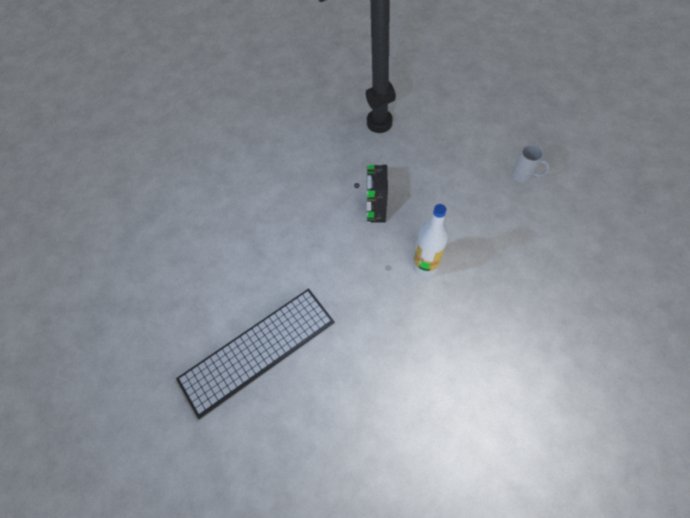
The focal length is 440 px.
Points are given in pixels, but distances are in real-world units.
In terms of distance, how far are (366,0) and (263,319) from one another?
4.950ft

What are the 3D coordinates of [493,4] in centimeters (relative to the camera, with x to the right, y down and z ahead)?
(63.5, -108.5, 189.4)

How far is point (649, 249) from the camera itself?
52.12 inches

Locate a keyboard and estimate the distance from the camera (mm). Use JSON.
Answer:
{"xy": [254, 353], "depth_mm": 1207}

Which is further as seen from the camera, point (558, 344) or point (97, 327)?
point (97, 327)

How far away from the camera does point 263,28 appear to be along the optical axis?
74.08 inches

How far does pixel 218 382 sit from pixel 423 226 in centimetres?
67.9

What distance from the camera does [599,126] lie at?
61.19 inches

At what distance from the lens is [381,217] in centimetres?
138.1

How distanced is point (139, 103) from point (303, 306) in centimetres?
108.5

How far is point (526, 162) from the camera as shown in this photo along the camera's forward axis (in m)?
1.377

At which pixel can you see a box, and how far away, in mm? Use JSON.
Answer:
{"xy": [377, 193], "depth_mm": 1270}

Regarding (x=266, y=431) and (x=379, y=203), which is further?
(x=379, y=203)

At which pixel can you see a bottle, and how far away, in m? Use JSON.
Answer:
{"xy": [430, 243], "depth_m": 1.143}

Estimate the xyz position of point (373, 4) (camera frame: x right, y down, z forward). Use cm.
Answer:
(7.9, -69.1, 120.7)

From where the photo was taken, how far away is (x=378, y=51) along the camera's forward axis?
131.9 cm

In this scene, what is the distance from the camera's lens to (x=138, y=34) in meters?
1.900

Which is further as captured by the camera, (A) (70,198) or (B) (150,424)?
(A) (70,198)

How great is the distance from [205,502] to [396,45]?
171.1 cm

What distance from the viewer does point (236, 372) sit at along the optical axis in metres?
1.187
